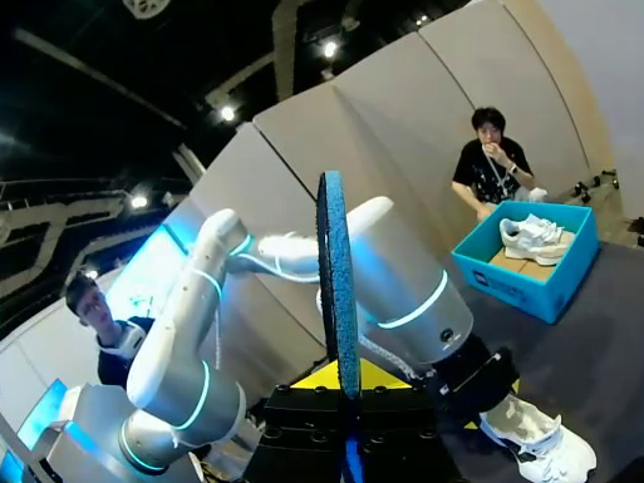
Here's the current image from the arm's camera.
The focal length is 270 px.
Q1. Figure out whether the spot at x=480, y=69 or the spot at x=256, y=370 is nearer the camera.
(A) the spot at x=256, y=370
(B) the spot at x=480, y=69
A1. (B) the spot at x=480, y=69

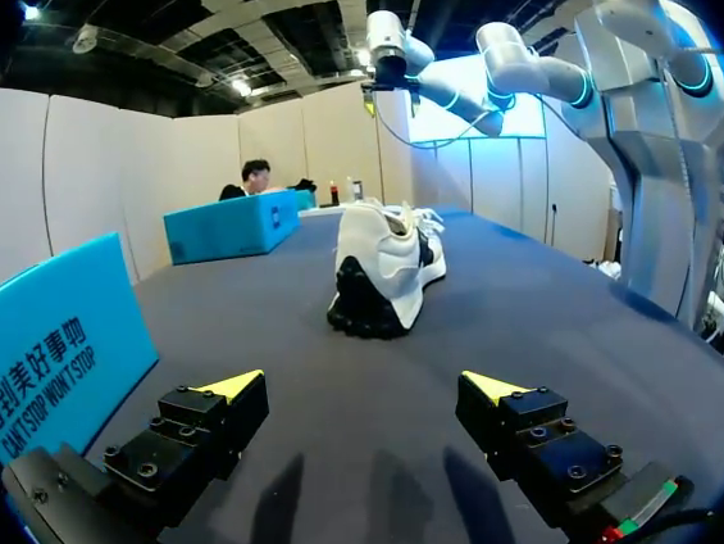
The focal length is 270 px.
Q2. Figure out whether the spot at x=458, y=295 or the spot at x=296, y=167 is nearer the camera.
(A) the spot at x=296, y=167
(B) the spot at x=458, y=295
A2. (B) the spot at x=458, y=295

